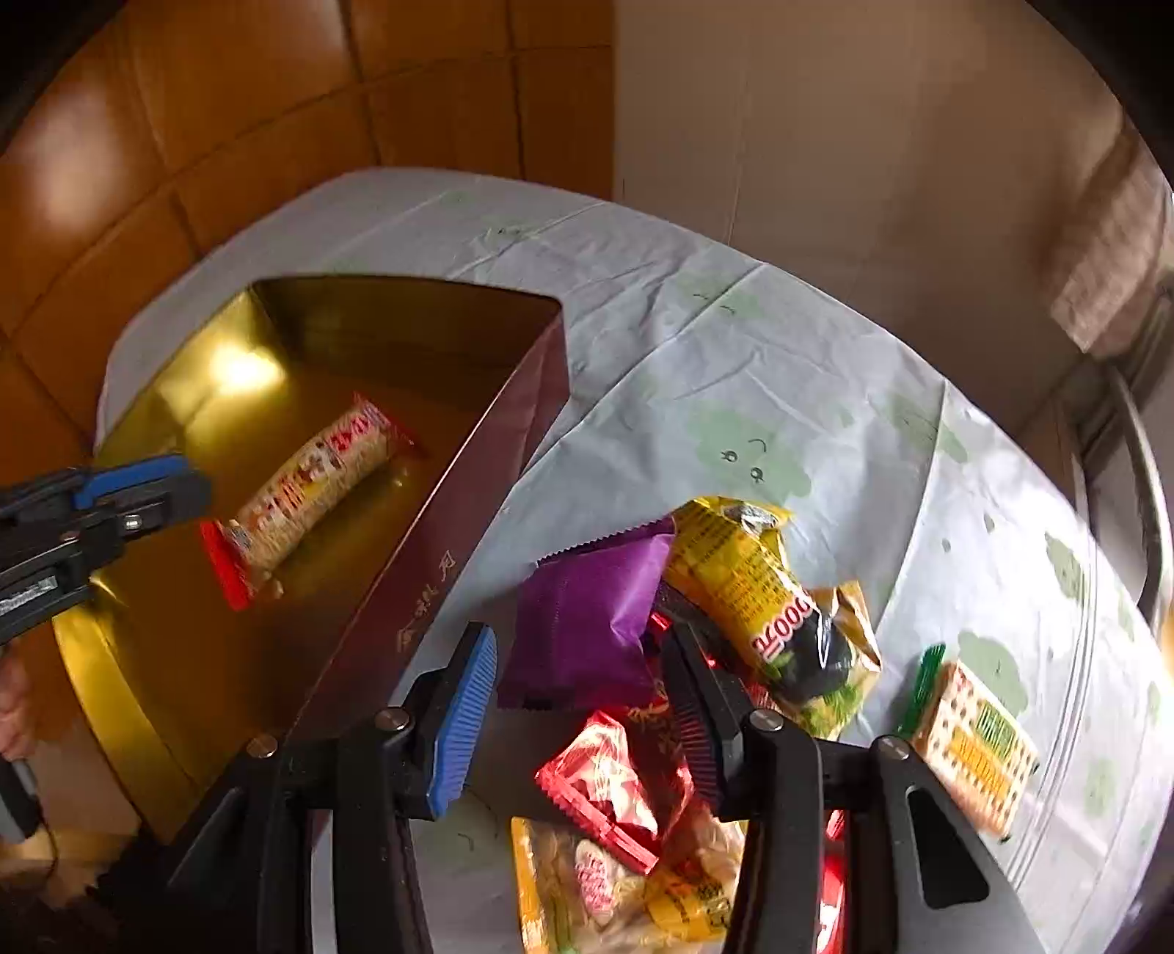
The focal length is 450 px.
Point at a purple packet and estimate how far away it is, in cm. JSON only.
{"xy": [585, 607], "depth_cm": 13.1}
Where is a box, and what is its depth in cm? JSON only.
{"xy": [299, 657], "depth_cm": 16.0}
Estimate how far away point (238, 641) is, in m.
0.163
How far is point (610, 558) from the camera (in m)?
0.144
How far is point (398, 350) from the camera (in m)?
0.251
